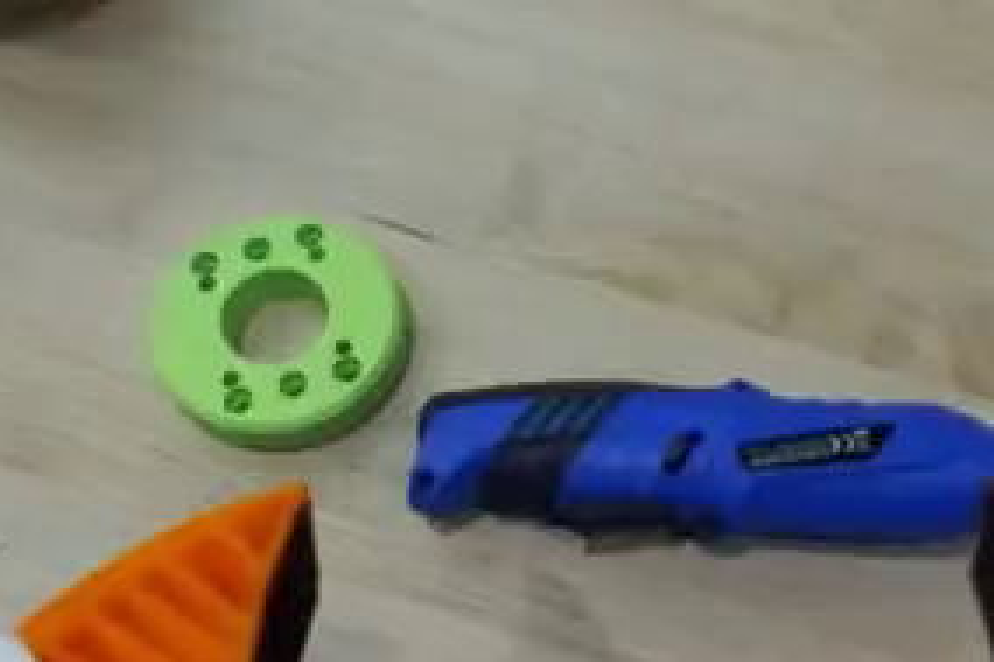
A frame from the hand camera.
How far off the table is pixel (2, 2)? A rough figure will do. 17 millimetres.
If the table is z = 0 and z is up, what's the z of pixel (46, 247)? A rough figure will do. 0 millimetres.
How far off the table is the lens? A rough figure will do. 422 millimetres.
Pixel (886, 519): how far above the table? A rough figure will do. 32 millimetres.
